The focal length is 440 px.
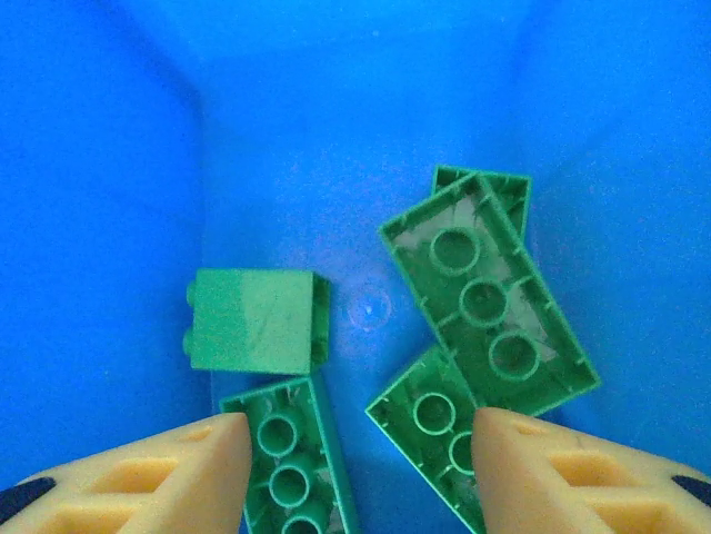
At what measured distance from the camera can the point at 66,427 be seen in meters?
0.101

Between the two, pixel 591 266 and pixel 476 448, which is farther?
pixel 591 266

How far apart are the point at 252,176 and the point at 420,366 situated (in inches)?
3.88

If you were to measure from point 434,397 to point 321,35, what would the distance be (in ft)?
0.471

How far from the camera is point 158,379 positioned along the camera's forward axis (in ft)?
0.448

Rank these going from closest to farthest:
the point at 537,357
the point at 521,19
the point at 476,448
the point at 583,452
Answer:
the point at 583,452, the point at 476,448, the point at 537,357, the point at 521,19

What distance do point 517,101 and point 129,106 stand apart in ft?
0.449

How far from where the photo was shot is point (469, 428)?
0.441 feet

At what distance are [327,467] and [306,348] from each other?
1.64 inches

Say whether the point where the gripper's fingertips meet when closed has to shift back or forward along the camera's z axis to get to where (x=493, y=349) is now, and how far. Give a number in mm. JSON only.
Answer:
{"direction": "forward", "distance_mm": 29}

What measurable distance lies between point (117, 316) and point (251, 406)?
51mm

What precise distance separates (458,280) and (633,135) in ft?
0.187

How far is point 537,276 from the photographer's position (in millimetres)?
122

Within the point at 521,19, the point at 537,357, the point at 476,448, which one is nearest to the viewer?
the point at 476,448

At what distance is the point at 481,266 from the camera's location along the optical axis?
0.425ft

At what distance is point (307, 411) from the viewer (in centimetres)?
14.7

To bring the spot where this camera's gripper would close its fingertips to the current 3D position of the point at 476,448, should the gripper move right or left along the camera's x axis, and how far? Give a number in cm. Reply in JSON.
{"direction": "right", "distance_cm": 2.4}

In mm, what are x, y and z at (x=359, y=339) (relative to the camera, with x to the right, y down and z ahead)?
(1, 27, 162)

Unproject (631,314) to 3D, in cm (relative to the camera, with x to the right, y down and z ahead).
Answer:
(6.9, 1.2, 10.8)

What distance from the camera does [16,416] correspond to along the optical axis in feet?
0.292

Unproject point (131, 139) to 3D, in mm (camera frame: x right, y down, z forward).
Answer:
(-70, -40, 134)

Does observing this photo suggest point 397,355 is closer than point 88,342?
No

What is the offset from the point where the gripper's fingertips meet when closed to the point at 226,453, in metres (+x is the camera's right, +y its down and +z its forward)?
(-0.025, -0.002, -0.015)

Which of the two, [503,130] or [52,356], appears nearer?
[52,356]

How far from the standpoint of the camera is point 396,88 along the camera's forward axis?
0.562ft

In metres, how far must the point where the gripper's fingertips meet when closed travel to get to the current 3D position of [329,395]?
0.068

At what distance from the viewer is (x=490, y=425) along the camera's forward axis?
0.269 ft
